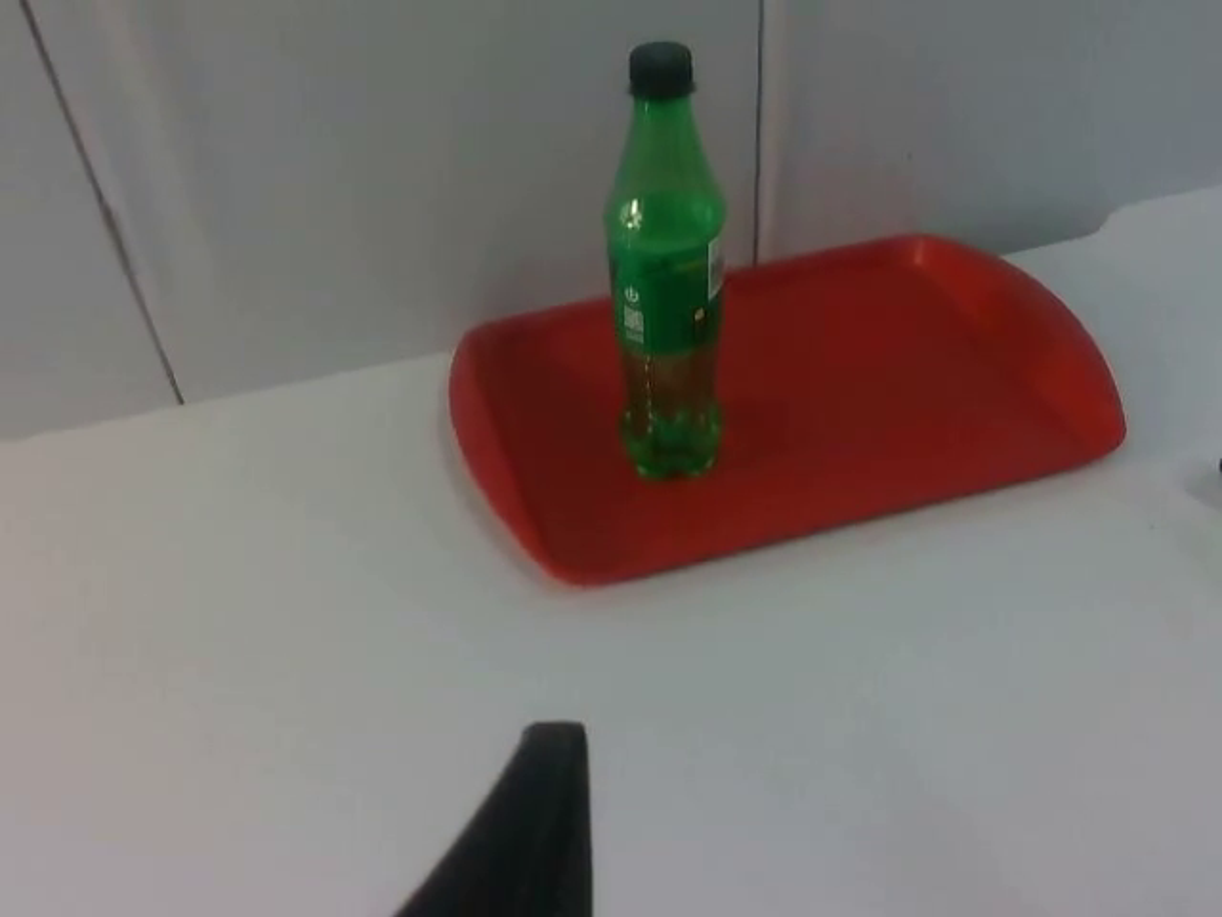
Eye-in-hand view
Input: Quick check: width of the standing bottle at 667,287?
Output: 5.7 centimetres
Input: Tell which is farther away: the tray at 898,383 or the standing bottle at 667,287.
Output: the tray
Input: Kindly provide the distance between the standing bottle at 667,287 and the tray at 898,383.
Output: 21.8 centimetres
